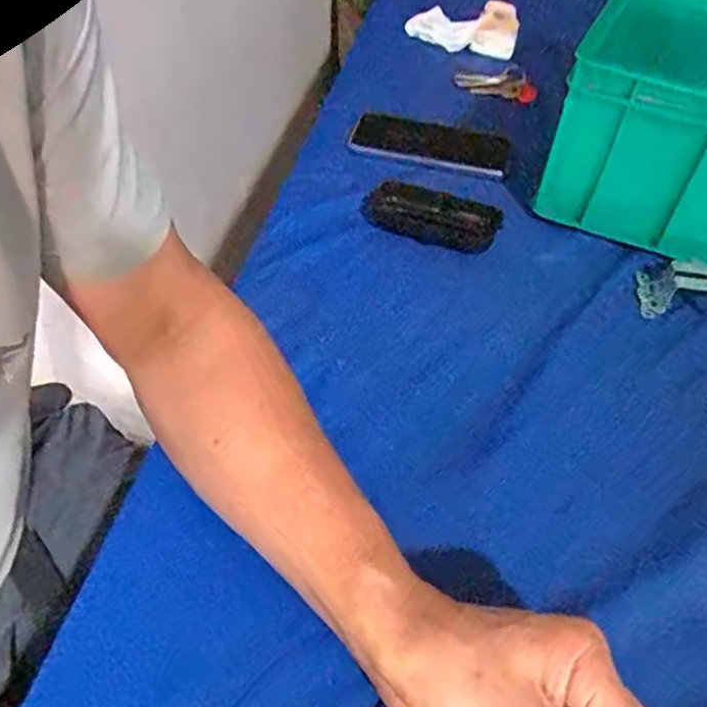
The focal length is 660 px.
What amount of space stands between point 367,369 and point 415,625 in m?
0.397

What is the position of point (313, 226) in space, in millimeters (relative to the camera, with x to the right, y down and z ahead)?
(-42, -132, 689)

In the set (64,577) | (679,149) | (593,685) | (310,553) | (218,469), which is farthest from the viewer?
(679,149)

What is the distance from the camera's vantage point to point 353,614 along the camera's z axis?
30.0 centimetres

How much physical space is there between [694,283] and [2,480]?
511mm

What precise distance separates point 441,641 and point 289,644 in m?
0.100

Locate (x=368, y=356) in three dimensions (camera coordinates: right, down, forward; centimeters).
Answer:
(1.6, 0.3, 67.2)

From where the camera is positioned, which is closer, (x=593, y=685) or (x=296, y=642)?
(x=593, y=685)

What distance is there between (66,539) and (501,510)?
38.8 cm

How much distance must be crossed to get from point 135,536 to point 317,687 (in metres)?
0.134

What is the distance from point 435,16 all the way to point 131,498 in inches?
31.01

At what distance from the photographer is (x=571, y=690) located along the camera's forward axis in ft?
0.850

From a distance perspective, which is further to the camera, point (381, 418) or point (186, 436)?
point (381, 418)

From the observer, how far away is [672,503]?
0.532m

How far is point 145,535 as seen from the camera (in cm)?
37.5

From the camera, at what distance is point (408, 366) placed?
656 mm

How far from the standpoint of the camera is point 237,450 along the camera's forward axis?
352mm

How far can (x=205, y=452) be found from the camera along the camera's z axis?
36.0 centimetres

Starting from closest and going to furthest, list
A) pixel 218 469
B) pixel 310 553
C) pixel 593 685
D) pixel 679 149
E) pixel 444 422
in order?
1. pixel 593 685
2. pixel 310 553
3. pixel 218 469
4. pixel 679 149
5. pixel 444 422

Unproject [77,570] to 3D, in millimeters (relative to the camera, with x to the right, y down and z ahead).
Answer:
(-186, 146, 437)

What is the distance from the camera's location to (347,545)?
0.315 meters

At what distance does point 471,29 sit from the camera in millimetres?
913

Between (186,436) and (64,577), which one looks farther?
(64,577)
